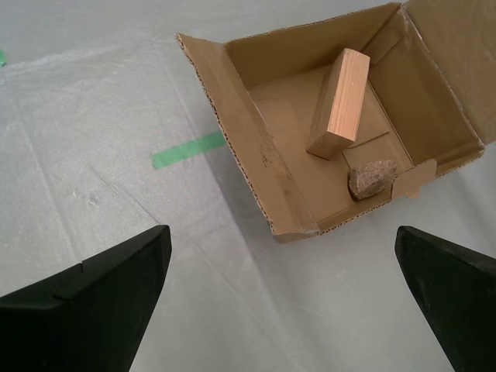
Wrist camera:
> One statement says the rock is right of the image centre; another says it is left. Which should be accepted, the first or the second?
The first
> From the viewpoint of someone looking out from the camera, is the rock on their left or right?
Right
